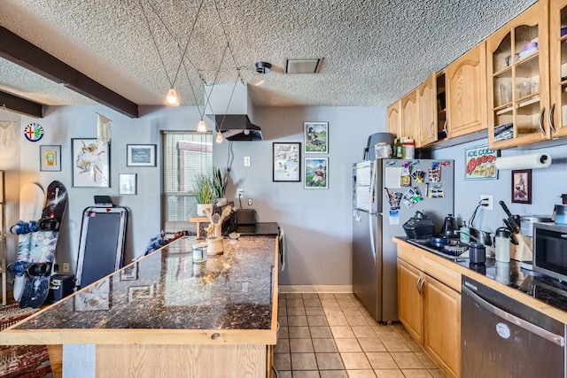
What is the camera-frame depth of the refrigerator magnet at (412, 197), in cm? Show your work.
Edges: (402, 202), (420, 191)
Real size across the line of sight ≈ 19.6 cm
Size in the image = √((420 − 402)² + (202 − 191)²) = 21 px
Focal length ≈ 280 px
Depth = focal length × real size / size in the image = 280 × 19.6 / 21 = 261.3 cm
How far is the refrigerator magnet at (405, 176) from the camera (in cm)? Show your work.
Edges: (405, 167), (405, 186)
Real size across the line of sight ≈ 18.5 cm
Size in the image = 186 − 167 = 19 px
Depth = focal length × real size / size in the image = 280 × 18.5 / 19 = 272.6 cm
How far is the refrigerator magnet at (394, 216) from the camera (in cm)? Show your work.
Edges: (393, 208), (394, 225)
Real size across the line of sight ≈ 15.8 cm
Size in the image = √((394 − 393)² + (225 − 208)²) = 17 px
Depth = focal length × real size / size in the image = 280 × 15.8 / 17 = 260.2 cm
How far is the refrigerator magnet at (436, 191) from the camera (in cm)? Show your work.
Edges: (426, 190), (444, 190)
Real size across the line of sight ≈ 16.7 cm
Size in the image = 444 − 426 = 18 px
Depth = focal length × real size / size in the image = 280 × 16.7 / 18 = 259.8 cm
